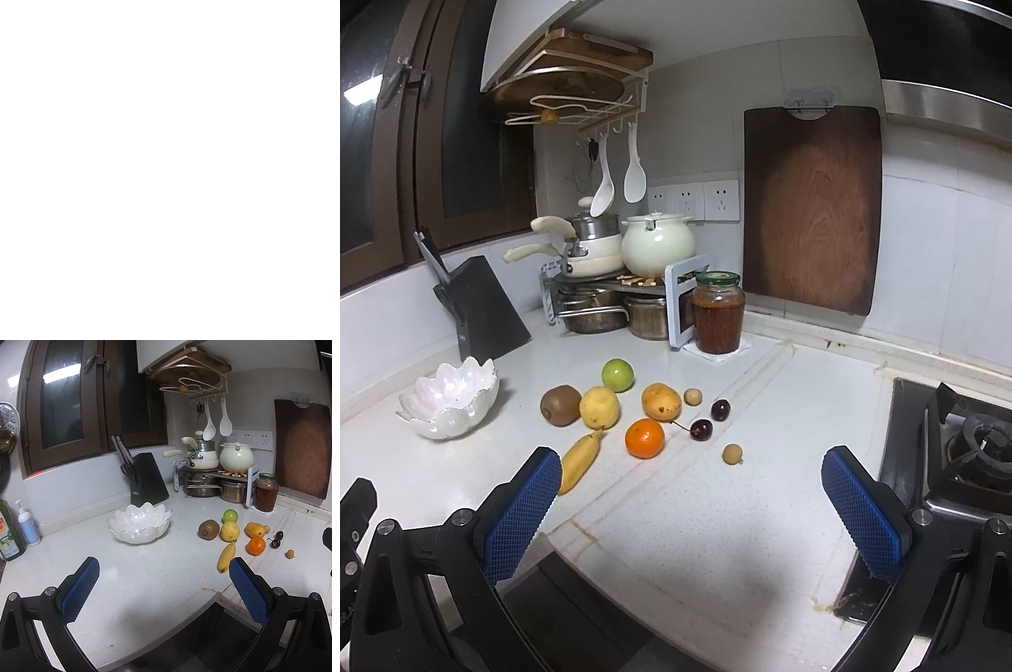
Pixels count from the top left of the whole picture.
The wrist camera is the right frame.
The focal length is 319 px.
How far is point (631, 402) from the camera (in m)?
0.48
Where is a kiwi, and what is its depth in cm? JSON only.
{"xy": [559, 404], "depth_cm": 40.8}
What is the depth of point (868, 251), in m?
0.47
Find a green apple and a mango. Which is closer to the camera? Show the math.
Green apple: pixel (618, 374), depth ≈ 48.2 cm
Mango: pixel (661, 402), depth ≈ 41.2 cm
Depths: 41.2 < 48.2
Closer to the camera: mango
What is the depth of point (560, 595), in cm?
20.4
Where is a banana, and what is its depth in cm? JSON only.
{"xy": [579, 463], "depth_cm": 33.6}
